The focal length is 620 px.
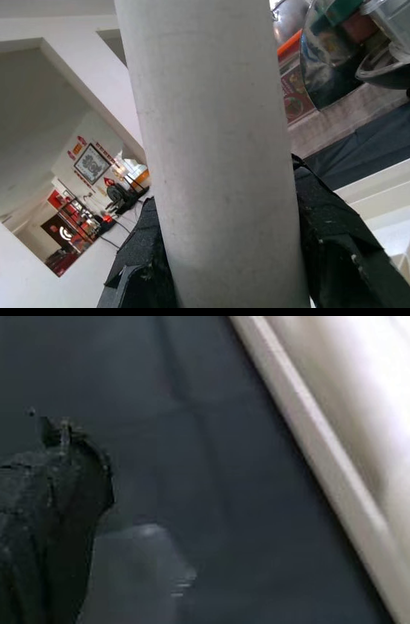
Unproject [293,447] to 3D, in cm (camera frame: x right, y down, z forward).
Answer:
(4.3, -1.1, 29.6)

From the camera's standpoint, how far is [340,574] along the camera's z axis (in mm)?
243

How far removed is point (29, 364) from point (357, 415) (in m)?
0.233

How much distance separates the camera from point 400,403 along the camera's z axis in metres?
0.208

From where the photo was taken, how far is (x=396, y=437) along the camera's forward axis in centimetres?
20.0

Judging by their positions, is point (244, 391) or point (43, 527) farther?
point (244, 391)

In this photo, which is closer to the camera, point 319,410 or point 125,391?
point 319,410

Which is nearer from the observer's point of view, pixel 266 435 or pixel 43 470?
pixel 43 470

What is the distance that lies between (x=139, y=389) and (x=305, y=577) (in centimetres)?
15.4

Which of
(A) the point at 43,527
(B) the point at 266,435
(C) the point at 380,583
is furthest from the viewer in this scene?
(B) the point at 266,435

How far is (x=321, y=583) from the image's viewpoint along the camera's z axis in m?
0.242

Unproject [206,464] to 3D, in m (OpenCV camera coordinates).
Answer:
(0.002, -0.003, 0.299)

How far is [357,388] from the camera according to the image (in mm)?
229

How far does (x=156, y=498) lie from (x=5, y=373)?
154 millimetres

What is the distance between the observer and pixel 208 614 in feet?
0.800

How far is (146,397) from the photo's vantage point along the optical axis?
1.127 ft

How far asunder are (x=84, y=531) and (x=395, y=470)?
0.414 ft

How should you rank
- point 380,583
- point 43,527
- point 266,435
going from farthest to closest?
point 266,435
point 380,583
point 43,527

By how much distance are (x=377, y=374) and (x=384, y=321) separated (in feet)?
0.126

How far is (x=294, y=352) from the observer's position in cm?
28.7

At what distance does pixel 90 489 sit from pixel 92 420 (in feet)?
0.809

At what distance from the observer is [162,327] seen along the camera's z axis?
0.390 meters

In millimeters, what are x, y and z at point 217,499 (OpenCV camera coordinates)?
(6, 13, 282)
